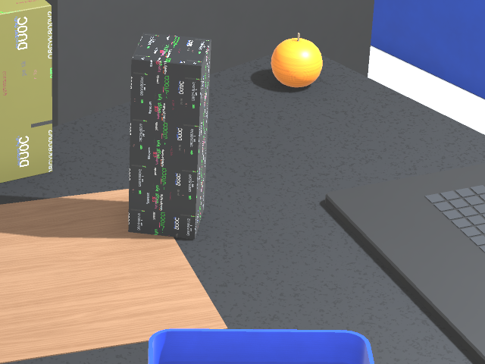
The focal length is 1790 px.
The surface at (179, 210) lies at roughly 1.84 meters from the camera.
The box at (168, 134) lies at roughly 1.80 meters from the camera.
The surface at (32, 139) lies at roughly 1.94 meters from the camera.
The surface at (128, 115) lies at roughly 2.10 meters from the camera.
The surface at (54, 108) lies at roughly 3.14 meters from the camera.
